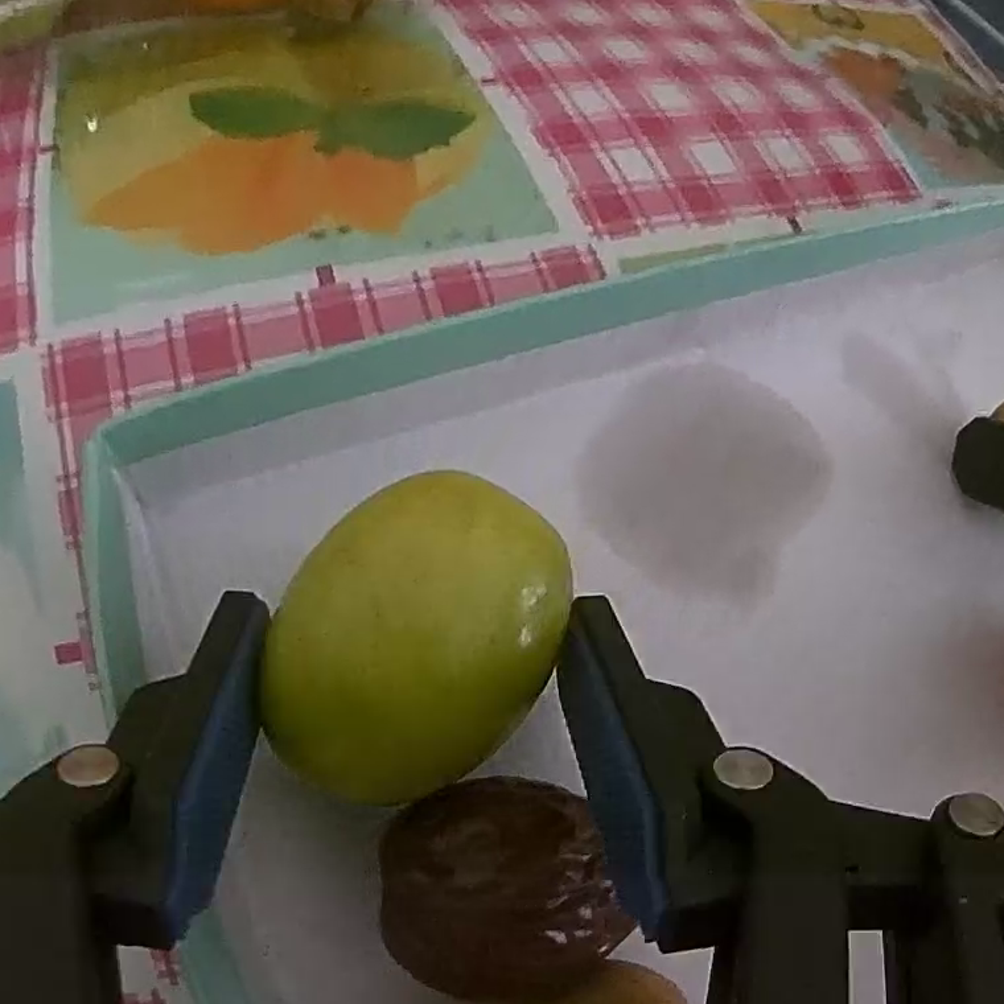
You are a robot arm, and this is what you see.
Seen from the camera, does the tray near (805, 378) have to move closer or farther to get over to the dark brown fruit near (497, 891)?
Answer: closer
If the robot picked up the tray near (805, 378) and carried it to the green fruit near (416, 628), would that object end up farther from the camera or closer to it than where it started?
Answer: closer
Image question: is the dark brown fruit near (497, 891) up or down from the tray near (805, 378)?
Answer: down
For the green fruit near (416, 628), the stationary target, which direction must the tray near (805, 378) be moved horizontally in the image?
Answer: left
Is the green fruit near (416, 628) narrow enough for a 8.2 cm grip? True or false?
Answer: true
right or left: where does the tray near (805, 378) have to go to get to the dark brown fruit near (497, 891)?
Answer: left
